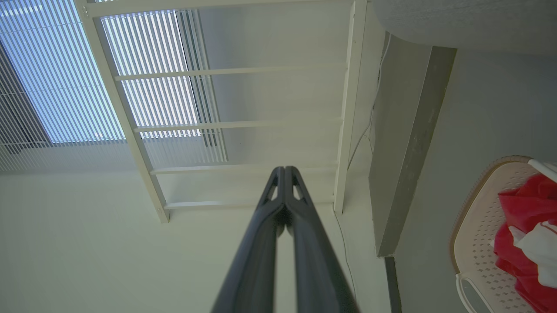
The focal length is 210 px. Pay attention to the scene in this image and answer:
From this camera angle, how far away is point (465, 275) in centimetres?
41.4

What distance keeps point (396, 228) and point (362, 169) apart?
317 mm

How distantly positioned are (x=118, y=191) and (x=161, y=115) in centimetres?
58.3

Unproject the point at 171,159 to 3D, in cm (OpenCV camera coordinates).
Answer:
(-58.1, 2.3, 116.1)

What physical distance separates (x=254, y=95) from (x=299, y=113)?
23.4cm

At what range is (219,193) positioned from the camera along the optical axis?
110.3 cm

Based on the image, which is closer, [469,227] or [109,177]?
[469,227]

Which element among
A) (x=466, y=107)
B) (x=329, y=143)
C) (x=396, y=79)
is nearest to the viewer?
(x=466, y=107)

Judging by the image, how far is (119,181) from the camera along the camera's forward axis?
3.870ft

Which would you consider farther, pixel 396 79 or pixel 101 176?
pixel 101 176

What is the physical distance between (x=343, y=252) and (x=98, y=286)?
1.181 m

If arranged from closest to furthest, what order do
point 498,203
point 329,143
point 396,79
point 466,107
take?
point 498,203, point 466,107, point 396,79, point 329,143

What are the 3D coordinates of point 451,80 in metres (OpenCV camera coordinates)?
(0.494, -0.215, 0.586)

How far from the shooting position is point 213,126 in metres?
0.829

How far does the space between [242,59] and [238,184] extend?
604mm

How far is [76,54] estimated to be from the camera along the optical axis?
0.934 meters

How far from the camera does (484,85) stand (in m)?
0.483

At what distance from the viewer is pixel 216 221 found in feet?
3.505

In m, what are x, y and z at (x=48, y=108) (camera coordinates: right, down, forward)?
(-1.227, -0.252, 1.081)

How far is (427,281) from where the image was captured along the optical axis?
0.731 m

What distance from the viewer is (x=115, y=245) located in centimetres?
105.0

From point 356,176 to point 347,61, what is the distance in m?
0.581
